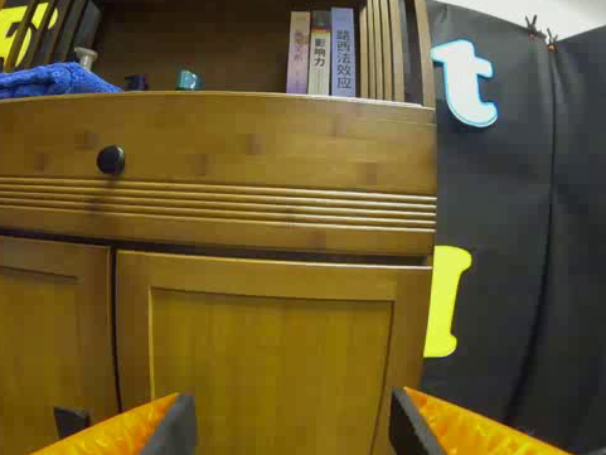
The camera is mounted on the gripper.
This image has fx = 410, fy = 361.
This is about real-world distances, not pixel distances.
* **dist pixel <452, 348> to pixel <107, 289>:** 91 cm.
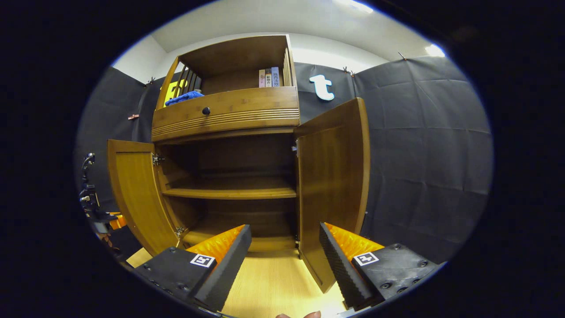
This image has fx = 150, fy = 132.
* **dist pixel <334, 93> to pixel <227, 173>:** 110 cm.
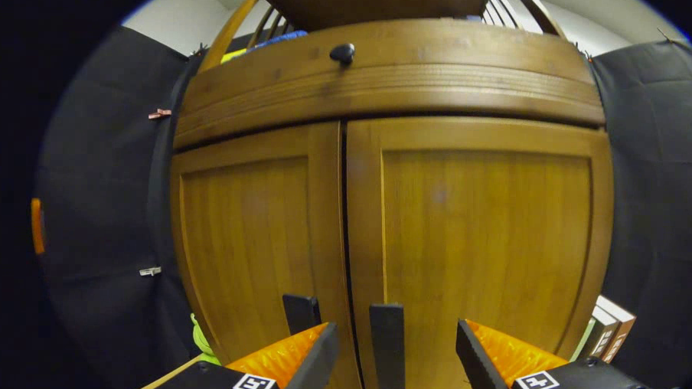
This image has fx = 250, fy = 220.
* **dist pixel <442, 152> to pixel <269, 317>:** 29 cm.
